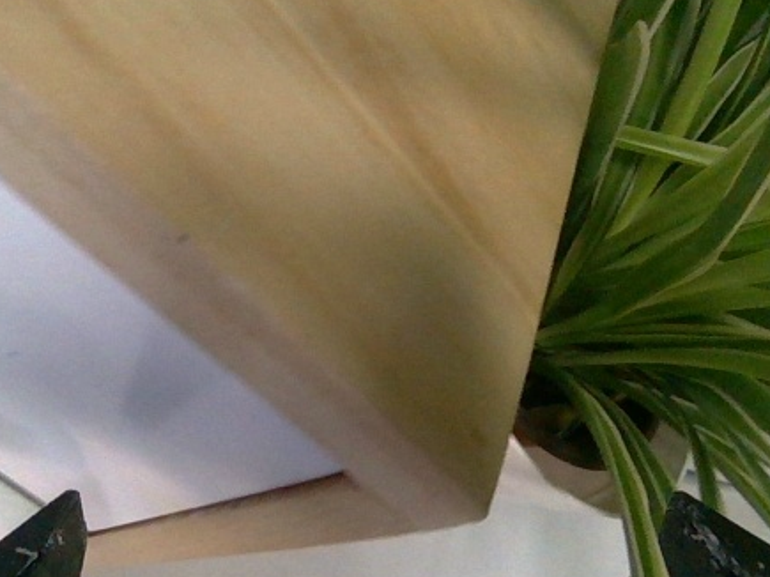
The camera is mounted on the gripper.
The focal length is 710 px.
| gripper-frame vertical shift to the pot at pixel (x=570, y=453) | Down 81mm |
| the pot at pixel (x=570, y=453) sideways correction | Right 83mm |
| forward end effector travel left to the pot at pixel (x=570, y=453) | 116mm |
